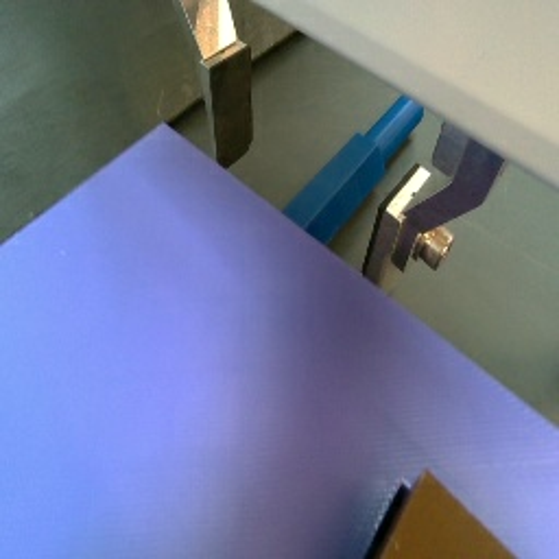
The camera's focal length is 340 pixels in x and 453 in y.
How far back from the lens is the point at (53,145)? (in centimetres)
Around 16.7 cm
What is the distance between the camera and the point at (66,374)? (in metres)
Around 0.069 m
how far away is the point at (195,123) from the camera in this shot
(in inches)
Around 8.3 in
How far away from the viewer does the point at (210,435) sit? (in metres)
Around 0.061 m
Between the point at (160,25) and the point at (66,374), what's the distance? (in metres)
Around 0.179 m
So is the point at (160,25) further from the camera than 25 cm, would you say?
No
